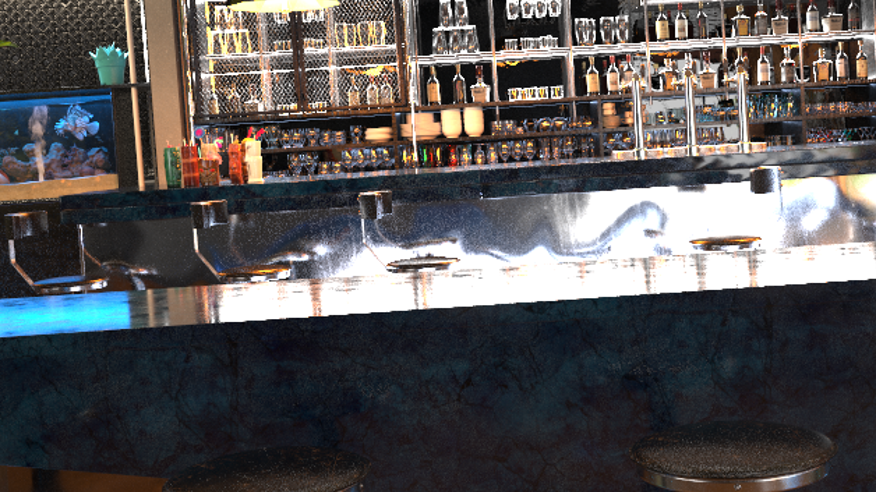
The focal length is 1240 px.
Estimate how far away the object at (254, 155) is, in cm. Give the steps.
Edge pixels: (251, 128), (254, 183)
Real size ≈ 27.5 cm
Size in the image = √((254 - 251)² + (183 - 128)²) = 55 px
Distance from the camera = focal length × real size / size in the image = 1240 × 27.5 / 55 = 620.0 cm
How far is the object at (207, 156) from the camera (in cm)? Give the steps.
Edge pixels: (207, 128), (212, 185)
Real size ≈ 29.6 cm
Size in the image = √((212 - 207)² + (185 - 128)²) = 57 px
Distance from the camera = focal length × real size / size in the image = 1240 × 29.6 / 57 = 643.9 cm
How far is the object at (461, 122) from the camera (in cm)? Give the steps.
Edge pixels: (441, 121), (484, 121)
Real size ≈ 31.6 cm
Size in the image = 484 - 441 = 43 px
Distance from the camera = focal length × real size / size in the image = 1240 × 31.6 / 43 = 911.3 cm
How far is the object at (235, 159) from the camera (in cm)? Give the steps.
Edge pixels: (234, 134), (233, 184)
Real size ≈ 26.1 cm
Size in the image = √((234 - 233)² + (184 - 134)²) = 50 px
Distance from the camera = focal length × real size / size in the image = 1240 × 26.1 / 50 = 647.3 cm
